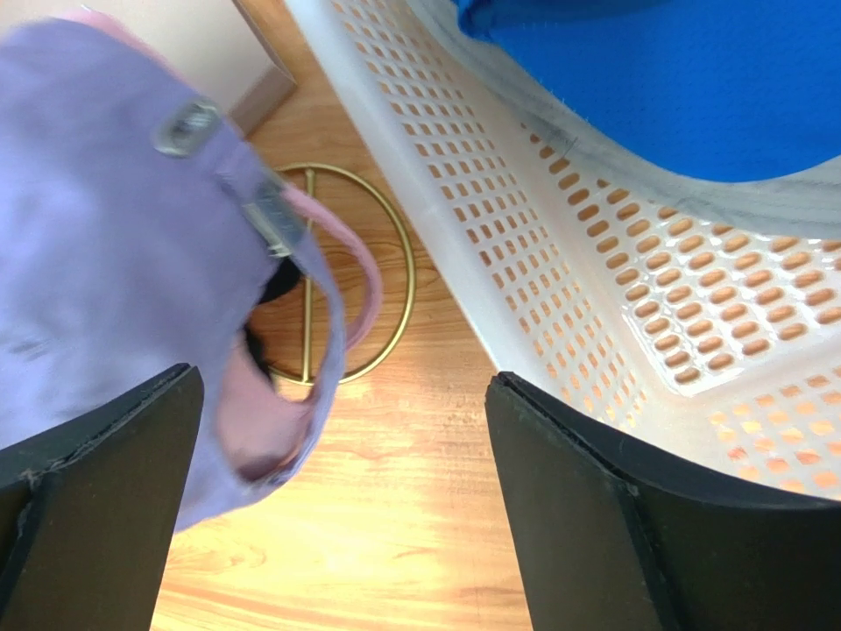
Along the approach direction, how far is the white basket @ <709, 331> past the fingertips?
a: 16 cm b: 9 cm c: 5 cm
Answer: b
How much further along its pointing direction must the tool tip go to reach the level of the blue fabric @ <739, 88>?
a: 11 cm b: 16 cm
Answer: a
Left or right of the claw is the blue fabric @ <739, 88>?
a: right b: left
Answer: a
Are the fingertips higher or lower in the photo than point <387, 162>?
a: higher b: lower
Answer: b
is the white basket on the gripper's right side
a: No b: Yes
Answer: b
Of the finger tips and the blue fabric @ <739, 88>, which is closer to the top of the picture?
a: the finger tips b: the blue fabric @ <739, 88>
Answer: b
